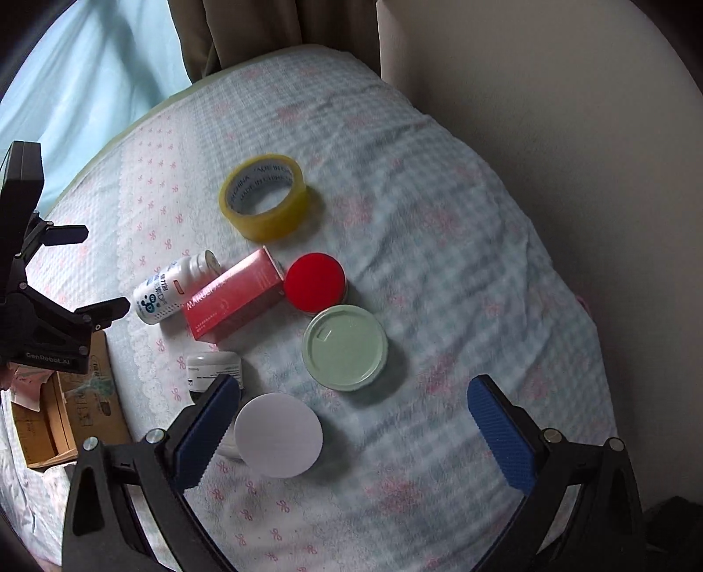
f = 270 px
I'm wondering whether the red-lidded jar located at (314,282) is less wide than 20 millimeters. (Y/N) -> N
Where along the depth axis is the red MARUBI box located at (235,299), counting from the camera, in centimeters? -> The distance between the lens and the red MARUBI box located at (235,299) is 22.2 centimeters.
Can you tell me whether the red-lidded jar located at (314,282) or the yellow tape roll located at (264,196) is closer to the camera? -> In the comparison between the red-lidded jar located at (314,282) and the yellow tape roll located at (264,196), the closer to the camera is the red-lidded jar.
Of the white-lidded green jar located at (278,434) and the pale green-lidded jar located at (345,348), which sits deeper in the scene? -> Between the white-lidded green jar located at (278,434) and the pale green-lidded jar located at (345,348), the greater distance from the camera belongs to the pale green-lidded jar.
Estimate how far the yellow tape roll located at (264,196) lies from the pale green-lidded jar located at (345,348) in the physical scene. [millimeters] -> The straight-line distance between the pale green-lidded jar located at (345,348) and the yellow tape roll located at (264,196) is 202 millimeters.
